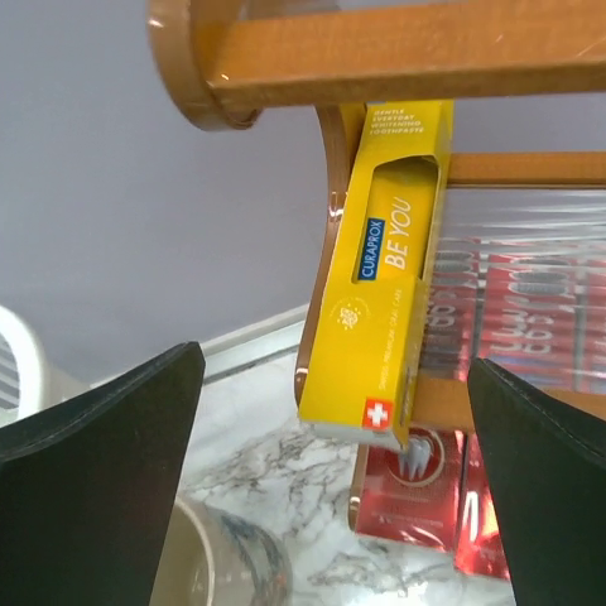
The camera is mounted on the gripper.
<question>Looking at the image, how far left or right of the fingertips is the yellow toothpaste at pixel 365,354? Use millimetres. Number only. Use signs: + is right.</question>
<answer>12</answer>
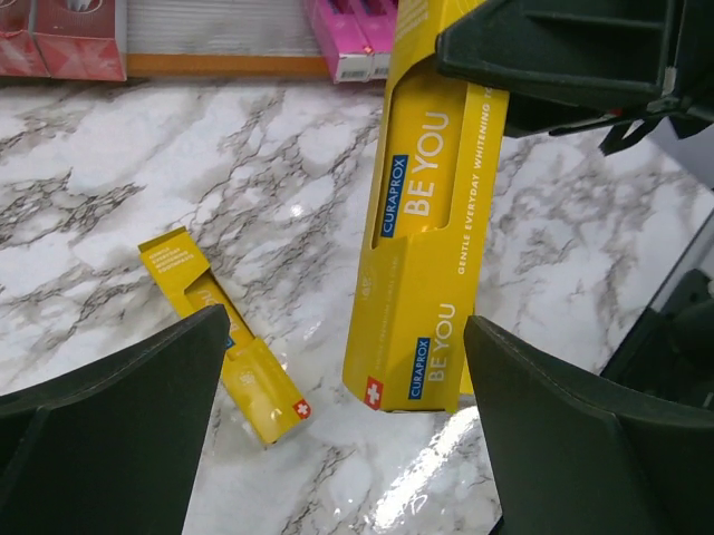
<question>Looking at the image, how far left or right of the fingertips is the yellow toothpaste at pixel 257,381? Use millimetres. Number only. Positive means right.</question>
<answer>-59</answer>
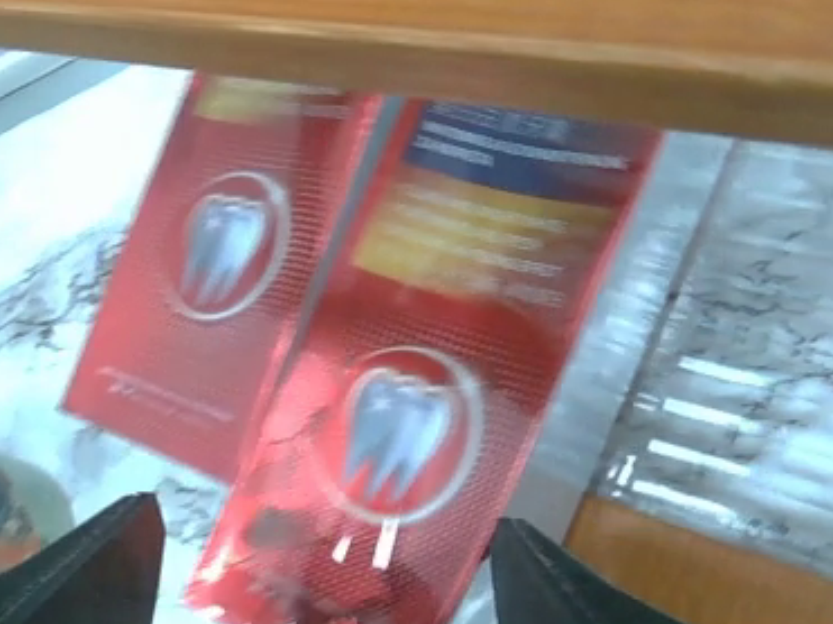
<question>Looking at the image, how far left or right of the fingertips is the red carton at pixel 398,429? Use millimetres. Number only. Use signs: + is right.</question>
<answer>15</answer>
